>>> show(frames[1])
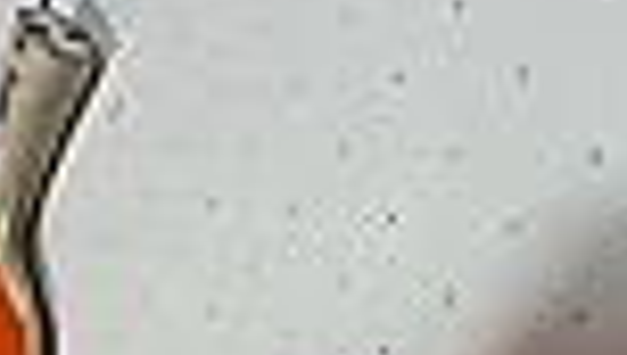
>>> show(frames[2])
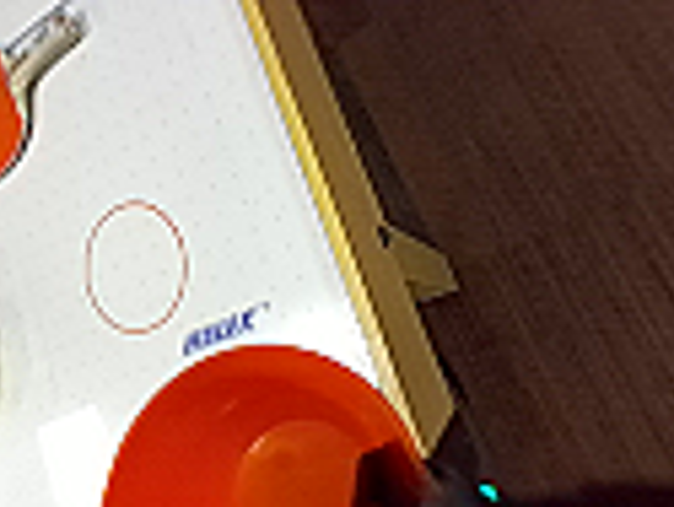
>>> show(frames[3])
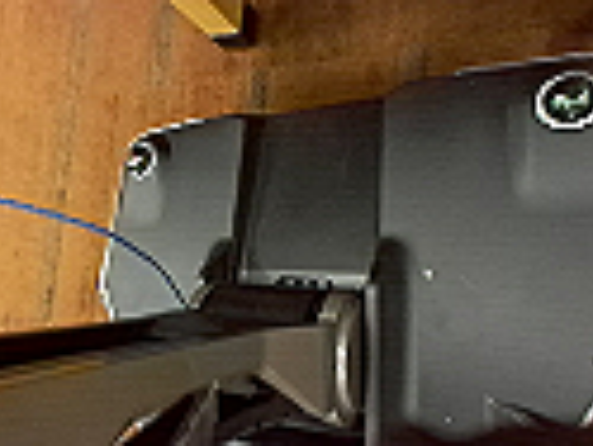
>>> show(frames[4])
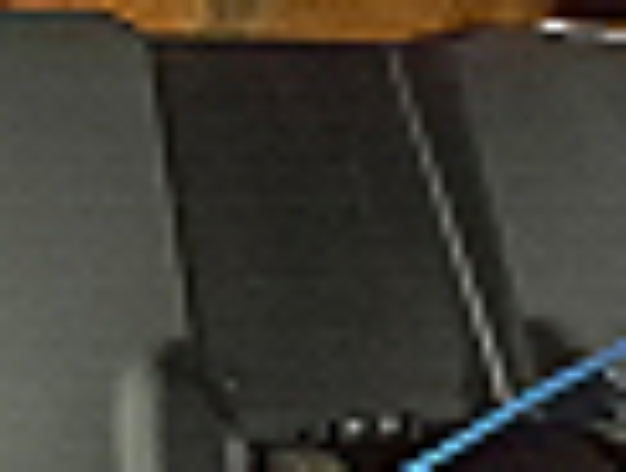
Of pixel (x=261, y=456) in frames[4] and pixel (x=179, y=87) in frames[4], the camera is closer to pixel (x=261, y=456) in frames[4].
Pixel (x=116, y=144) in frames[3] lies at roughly 1069 mm from the camera.
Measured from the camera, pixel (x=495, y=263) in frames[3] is 401 mm away.
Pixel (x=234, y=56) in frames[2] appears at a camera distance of 412 mm.
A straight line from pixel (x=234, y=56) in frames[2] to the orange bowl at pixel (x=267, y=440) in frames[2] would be 327 mm long.
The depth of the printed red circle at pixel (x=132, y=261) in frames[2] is 451 mm.
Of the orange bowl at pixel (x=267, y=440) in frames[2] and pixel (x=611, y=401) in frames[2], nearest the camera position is the orange bowl at pixel (x=267, y=440) in frames[2].
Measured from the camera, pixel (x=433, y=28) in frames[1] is 185 mm away.
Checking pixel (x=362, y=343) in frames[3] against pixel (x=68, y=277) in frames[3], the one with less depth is pixel (x=362, y=343) in frames[3].
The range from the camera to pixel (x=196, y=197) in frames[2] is 424 mm.
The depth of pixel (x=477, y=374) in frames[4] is 545 mm.
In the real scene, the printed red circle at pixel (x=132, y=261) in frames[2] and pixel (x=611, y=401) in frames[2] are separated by 930 mm, point to point.
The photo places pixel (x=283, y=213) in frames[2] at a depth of 391 mm.
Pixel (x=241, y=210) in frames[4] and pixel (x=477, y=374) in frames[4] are 160 mm apart.
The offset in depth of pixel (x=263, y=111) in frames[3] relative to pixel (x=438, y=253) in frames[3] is 459 mm.
